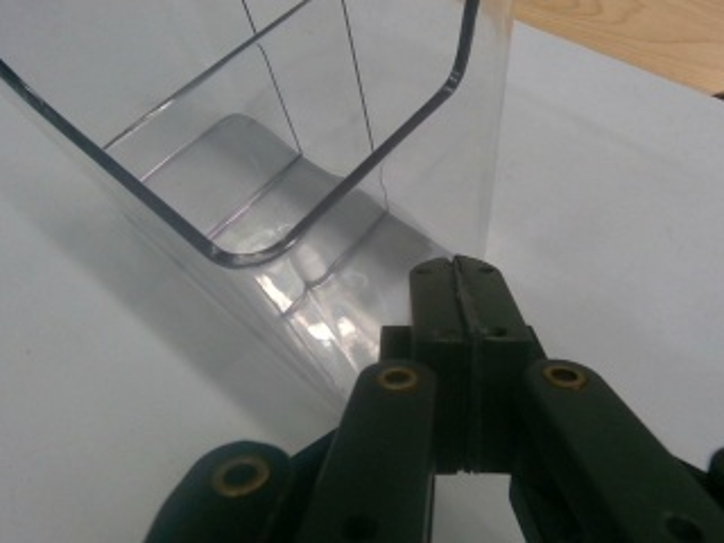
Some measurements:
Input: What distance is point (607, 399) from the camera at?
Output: 2.5 inches from the camera.
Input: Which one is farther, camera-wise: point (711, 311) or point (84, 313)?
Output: Looks like point (84, 313).
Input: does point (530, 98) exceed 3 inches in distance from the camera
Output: Yes.
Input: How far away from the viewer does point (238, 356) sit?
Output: I'd say 6.0 inches.
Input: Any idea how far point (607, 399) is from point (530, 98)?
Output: About 6.1 inches.
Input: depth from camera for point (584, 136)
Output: 6.9 inches, roughly.
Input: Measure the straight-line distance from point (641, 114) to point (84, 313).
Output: 8.2 inches or so.
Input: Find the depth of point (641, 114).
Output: Roughly 6.9 inches.
